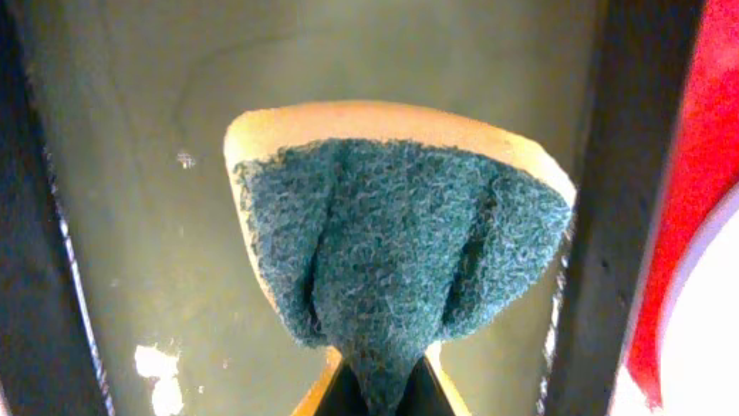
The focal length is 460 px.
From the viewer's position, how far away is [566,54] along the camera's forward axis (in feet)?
0.457

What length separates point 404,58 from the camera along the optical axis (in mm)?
142

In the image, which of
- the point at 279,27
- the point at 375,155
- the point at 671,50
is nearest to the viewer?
the point at 375,155

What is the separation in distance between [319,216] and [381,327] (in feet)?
0.069

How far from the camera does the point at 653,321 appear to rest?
0.174m

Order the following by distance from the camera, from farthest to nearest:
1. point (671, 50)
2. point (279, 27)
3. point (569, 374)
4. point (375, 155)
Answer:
point (569, 374) → point (279, 27) → point (671, 50) → point (375, 155)

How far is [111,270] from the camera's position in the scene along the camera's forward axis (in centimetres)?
17.0

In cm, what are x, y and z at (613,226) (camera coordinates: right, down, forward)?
(7.4, 0.6, 13.7)

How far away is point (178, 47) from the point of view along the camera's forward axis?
14.2 cm

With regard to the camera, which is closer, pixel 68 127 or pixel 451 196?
pixel 451 196

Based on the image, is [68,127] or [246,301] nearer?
[68,127]

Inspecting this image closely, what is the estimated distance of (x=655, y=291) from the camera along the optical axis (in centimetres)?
16.9

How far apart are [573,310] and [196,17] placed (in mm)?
157

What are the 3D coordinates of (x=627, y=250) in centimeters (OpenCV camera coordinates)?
(7.5, 1.2, 13.0)

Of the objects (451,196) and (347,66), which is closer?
(451,196)

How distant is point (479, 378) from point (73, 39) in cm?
18.4

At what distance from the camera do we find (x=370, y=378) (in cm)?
7.6

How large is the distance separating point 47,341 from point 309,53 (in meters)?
0.129

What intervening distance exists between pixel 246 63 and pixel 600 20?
10.8 centimetres

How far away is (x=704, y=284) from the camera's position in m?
0.163

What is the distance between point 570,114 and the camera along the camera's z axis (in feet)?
0.479

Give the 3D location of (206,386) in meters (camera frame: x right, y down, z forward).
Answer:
(-0.065, 0.072, 0.188)

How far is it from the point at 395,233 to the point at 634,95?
92mm
